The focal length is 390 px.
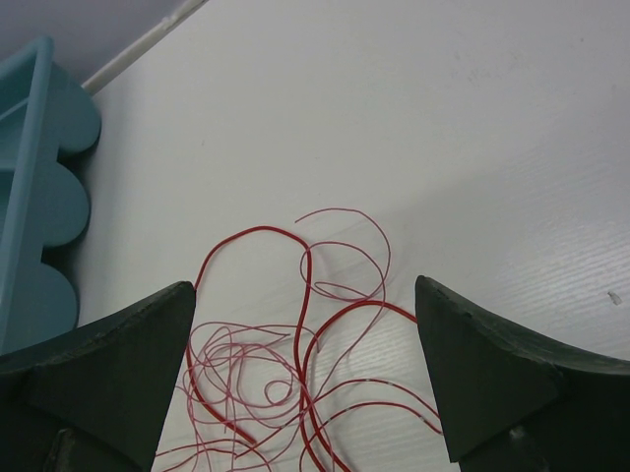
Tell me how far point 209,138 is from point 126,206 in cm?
13.2

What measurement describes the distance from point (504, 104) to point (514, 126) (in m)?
0.018

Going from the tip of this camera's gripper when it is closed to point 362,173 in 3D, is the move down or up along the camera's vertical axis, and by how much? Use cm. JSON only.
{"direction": "up", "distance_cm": 7.0}

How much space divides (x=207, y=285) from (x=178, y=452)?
0.140 meters

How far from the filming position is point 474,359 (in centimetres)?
9.3

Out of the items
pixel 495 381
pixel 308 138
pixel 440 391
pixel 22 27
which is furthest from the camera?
pixel 22 27

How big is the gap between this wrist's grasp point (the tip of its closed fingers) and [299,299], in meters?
0.155

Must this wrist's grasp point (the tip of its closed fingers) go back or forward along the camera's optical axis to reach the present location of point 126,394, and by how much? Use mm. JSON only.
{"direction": "back", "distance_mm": 53}

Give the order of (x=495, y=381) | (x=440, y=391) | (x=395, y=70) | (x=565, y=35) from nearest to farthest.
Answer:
(x=495, y=381) → (x=440, y=391) → (x=565, y=35) → (x=395, y=70)

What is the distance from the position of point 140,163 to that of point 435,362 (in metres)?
0.426

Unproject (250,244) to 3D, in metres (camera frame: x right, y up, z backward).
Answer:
(-0.058, -0.005, -0.339)

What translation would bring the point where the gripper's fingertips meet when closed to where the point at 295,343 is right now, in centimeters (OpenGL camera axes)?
(-0.9, -5.1, -11.2)

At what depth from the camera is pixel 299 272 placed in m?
0.308

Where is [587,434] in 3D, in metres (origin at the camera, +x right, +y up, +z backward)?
(0.040, -0.029, -0.057)

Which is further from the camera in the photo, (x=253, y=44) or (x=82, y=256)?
(x=82, y=256)

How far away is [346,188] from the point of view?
30.7 cm

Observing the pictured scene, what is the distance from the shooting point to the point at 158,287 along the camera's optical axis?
38.2 cm

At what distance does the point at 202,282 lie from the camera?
356 mm

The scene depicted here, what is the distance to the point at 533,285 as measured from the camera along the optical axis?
229 mm

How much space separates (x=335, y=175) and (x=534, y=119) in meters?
0.145

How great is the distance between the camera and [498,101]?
26.6 centimetres

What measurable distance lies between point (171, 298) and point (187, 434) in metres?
0.249

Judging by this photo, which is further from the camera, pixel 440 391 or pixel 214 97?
pixel 214 97

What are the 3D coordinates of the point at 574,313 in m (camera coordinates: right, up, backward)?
(0.144, -0.042, -0.216)

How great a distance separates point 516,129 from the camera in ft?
0.840

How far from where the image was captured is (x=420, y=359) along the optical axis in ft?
0.814

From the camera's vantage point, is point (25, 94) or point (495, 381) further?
point (25, 94)
